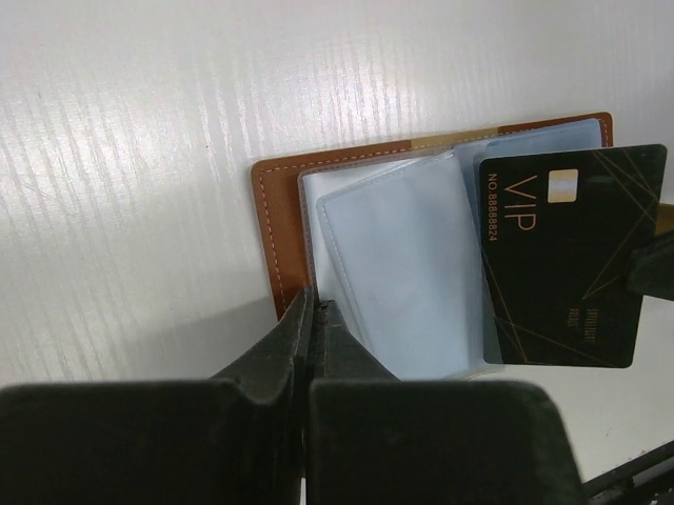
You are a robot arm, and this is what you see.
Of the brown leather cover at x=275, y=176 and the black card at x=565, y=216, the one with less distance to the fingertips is the brown leather cover.
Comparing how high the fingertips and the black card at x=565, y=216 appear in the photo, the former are lower.
